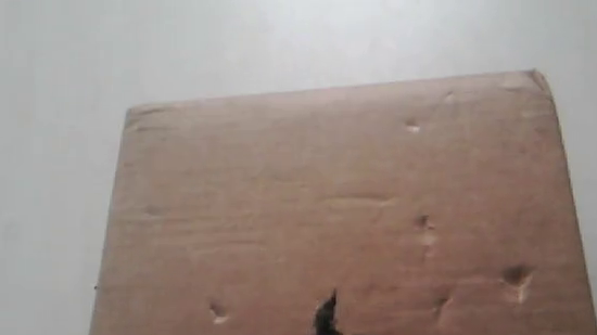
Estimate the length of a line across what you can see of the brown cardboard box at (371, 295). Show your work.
True size: about 13.0 cm
Edge pixels: (98, 295), (589, 295)
Size in the image = 589 - 98 = 491 px
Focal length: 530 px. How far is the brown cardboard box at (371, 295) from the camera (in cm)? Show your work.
Distance from the camera = focal length * true size / size in the image = 530 * 13.0 / 491 = 14.0 cm
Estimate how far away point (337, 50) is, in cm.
30.2
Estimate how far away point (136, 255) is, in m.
0.154
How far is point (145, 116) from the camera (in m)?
0.172
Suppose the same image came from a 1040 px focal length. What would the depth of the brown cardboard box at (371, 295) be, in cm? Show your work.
Distance from the camera = focal length * true size / size in the image = 1040 * 13.0 / 491 = 27.5 cm
